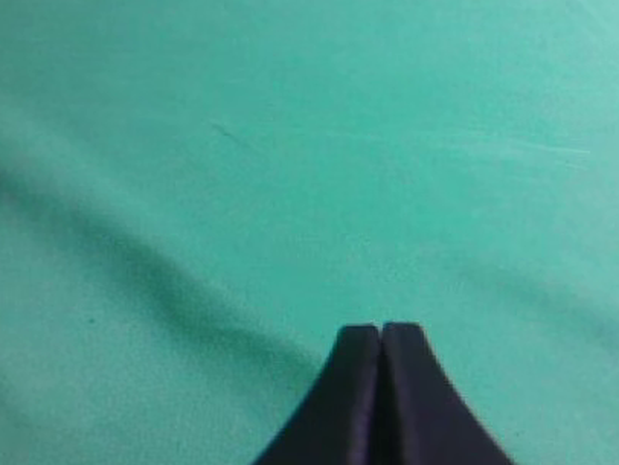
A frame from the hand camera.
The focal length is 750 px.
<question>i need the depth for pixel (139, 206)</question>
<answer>33.7 cm</answer>
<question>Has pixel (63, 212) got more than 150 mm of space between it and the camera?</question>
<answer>yes</answer>
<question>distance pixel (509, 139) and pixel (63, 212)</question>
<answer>21.9 cm</answer>
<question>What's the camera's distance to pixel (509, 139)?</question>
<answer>38.3 cm</answer>
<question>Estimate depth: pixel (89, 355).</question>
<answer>27.9 cm</answer>
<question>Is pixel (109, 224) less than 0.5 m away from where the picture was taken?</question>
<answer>yes</answer>
